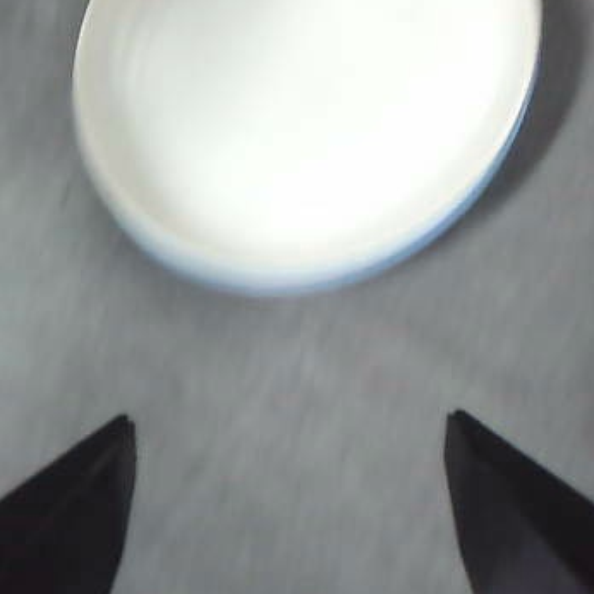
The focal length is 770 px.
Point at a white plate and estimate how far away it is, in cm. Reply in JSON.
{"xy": [304, 57], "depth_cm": 34.7}
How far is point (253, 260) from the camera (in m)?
0.32
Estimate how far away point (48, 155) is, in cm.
38.8
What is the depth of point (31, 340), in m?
0.36
